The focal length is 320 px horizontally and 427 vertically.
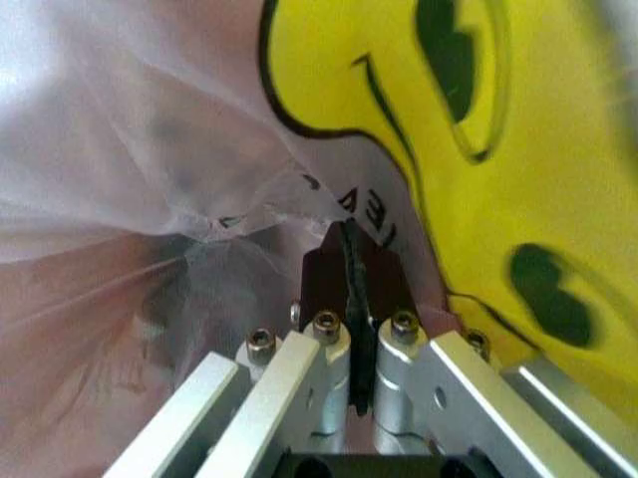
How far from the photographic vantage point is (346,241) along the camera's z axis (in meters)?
0.126

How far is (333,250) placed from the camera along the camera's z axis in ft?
0.400

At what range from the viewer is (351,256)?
11.9 centimetres
